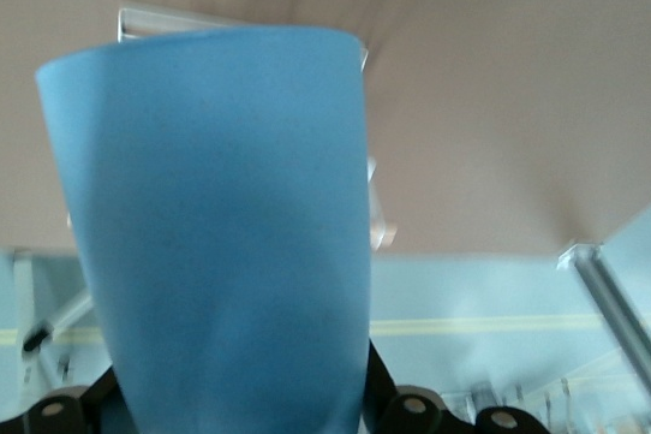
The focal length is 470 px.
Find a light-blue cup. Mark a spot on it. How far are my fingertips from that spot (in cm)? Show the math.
Where the fingertips would meet: at (255, 352), depth ~ 16.4 cm
Light-blue cup: at (215, 254), depth ~ 8.9 cm
Ahead = object depth - fingertip depth = 8.9 - 16.4 = -7.5 cm
Right of the fingertips ~ -0.3 cm
Down from the fingertips ~ -4.7 cm
Distance = sqrt(ahead**2 + right**2 + down**2) = sqrt((-7.5)**2 + (-0.3)**2 + (-4.7)**2) = 8.9 cm
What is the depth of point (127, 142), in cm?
8.2
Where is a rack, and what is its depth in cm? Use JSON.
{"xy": [155, 18], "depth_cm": 39.6}
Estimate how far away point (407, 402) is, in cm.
11.1
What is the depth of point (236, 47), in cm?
7.9
